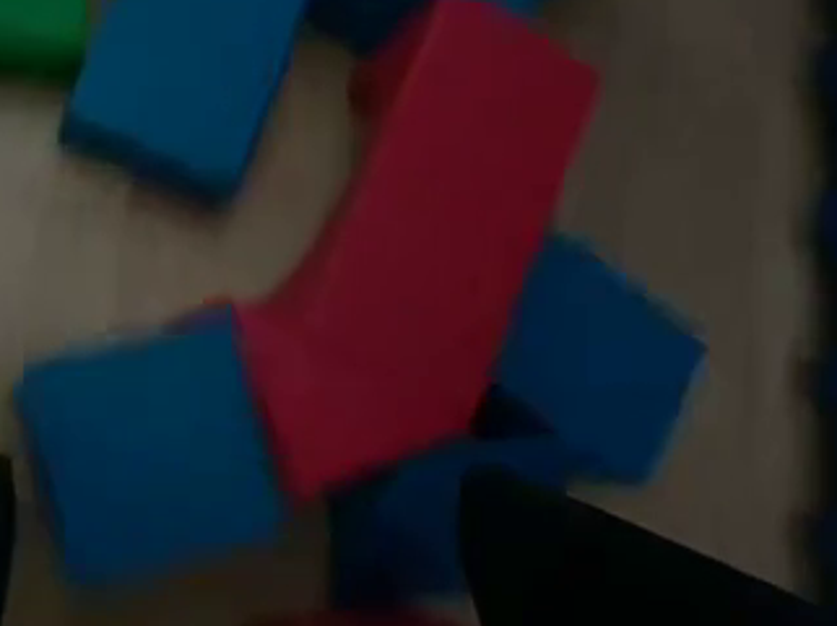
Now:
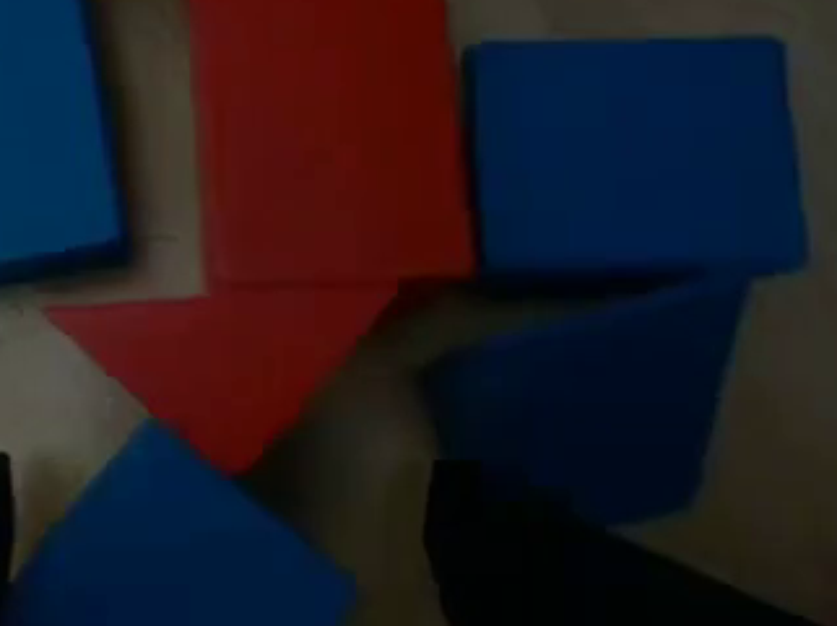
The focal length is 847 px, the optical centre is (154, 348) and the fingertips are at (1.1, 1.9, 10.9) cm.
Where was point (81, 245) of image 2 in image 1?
[203, 169]
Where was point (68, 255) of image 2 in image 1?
[183, 171]
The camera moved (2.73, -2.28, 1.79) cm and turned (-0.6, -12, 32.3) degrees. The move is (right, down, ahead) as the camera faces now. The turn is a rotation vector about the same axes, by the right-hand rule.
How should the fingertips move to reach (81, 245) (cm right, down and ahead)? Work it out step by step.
Same point in image 1: (203, 169)
Lens distortion: small
Corrected for the turn = (203, 169) rotated by (0.6, 12, -32.3) degrees = (266, 108)
Parallax in x = 266 - 81 = 185 px
Pixels from centre = 266 - 154 = 112 px
Depth = (focal length * move right - pixels from centre * move ahead) / parallax = (847 * 2.73 - 112 * 1.79) / 185 = (2312.31 - 200.48) / 185 = 2111.83 / 185 = 11.4 cm
Right of the camera = (x - centre x) * depth / focal length = (81 - 154) * 11.4 / 847 = -1.0 cm
Down from the camera = (y - centre y) * depth / focal length = (245 - 348) * 11.4 / 847 = -1.4 cm
From the fingertips = (right, down, depth) - fingertips = (-1.0, -1.4, 11.4) - (1.1, 1.9, 10.9) = (-2.1, -3.3, 0.5) cm
Is that point where the fingertips would close? no
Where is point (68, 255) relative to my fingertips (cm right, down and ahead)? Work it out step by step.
Same point in image 1: (183, 171)
Lens distortion: small
Corrected for the turn = (183, 171) rotated by (0.6, 12, -32.3) degrees = (250, 122)
Parallax in x = 250 - 68 = 182 px
Pixels from centre = 250 - 154 = 96 px
Depth = (focal length * move right - pixels from centre * move ahead) / parallax = (847 * 2.73 - 96 * 1.79) / 182 = (2312.31 - 171.84) / 182 = 2140.47 / 182 = 11.8 cm
Right of the camera = (x - centre x) * depth / focal length = (68 - 154) * 11.8 / 847 = -1.2 cm
Down from the camera = (y - centre y) * depth / focal length = (255 - 348) * 11.8 / 847 = -1.3 cm
From the fingertips = (right, down, depth) - fingertips = (-1.2, -1.3, 11.8) - (1.1, 1.9, 10.9) = (-2.3, -3.2, 0.9) cm
Is that point where the fingertips would close? no
